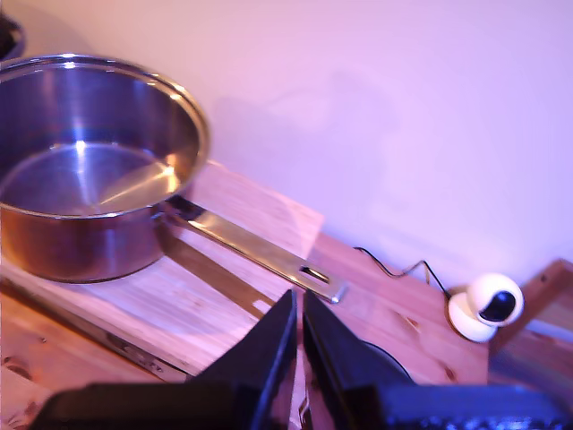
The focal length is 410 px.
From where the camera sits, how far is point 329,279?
352mm

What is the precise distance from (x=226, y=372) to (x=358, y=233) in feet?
2.153

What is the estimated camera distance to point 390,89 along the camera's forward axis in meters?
0.541

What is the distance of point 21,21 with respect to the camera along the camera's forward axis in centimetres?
66.7

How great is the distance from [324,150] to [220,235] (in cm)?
31.0

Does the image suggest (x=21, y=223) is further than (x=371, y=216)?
No

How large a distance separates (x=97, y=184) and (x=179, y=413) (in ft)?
1.662

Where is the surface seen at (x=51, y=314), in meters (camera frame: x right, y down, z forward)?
(-0.307, 0.128, 0.523)

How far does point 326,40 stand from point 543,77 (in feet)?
0.854

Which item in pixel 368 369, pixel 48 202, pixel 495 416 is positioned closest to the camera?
pixel 495 416

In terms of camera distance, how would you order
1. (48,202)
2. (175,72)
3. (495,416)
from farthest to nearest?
(175,72), (48,202), (495,416)

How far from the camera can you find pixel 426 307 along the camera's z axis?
690 millimetres

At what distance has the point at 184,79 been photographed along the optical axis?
2.092 ft

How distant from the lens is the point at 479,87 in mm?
504

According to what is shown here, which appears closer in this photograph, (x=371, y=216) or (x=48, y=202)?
(x=48, y=202)

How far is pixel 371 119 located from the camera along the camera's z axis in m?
0.578

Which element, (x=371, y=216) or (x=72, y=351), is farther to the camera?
(x=371, y=216)

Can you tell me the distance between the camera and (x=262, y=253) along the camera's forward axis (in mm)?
363

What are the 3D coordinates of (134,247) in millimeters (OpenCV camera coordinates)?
(-154, 32, 400)

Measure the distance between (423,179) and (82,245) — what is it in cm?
46.4

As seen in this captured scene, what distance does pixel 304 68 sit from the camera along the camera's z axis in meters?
0.562

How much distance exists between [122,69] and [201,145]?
14.0cm

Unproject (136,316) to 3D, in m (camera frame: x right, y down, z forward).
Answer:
(-0.160, 0.105, 0.421)
